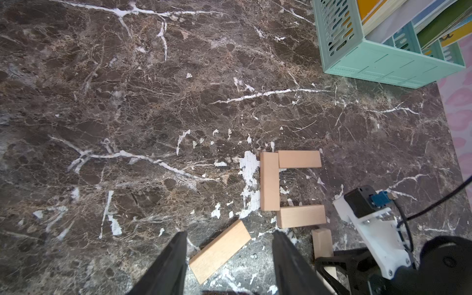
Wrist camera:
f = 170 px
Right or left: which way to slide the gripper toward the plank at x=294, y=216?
Right, judging by the image.
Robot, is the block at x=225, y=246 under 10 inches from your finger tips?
Yes
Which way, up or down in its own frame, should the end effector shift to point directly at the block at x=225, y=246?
Shift down.
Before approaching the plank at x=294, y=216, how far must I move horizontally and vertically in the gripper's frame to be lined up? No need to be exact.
It's 4 inches to the right and 5 inches down in the gripper's frame.
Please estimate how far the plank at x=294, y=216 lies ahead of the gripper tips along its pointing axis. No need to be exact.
5 inches from the fingertips.
